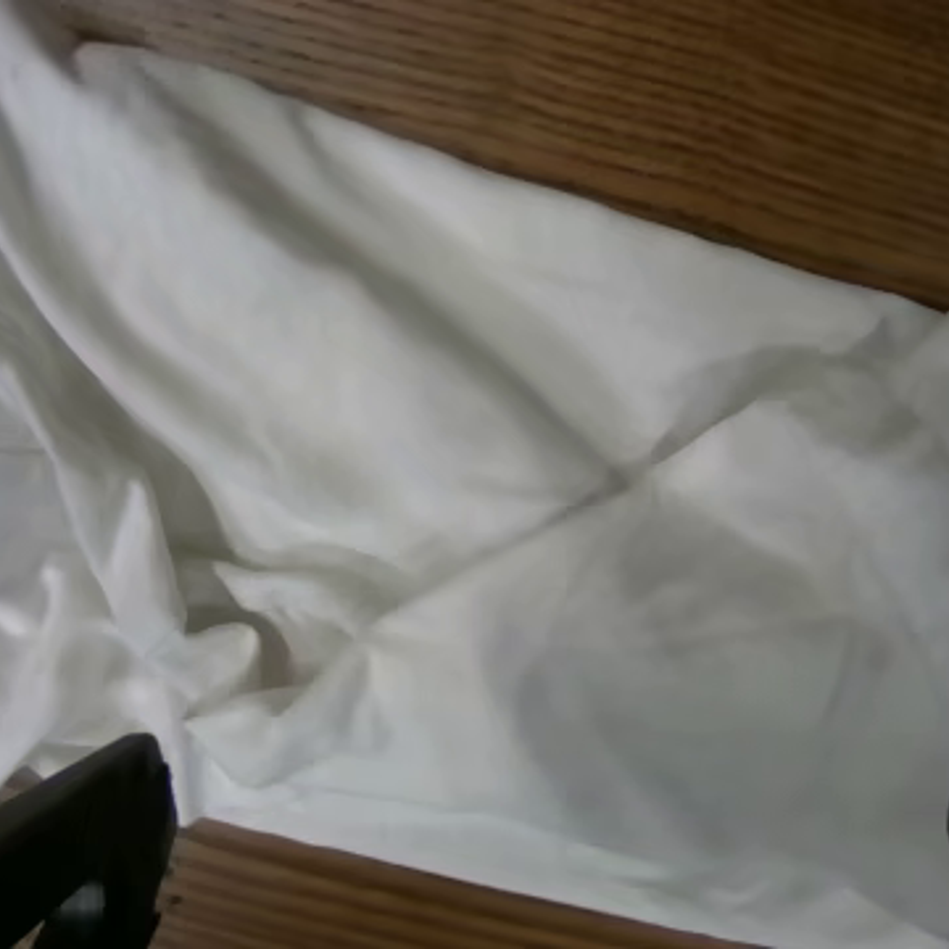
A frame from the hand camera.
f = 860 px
Give the straight-line distance between the white cloth at 557,536 and the tool tip. (in millimeters)
Around 95 millimeters, I'd say.
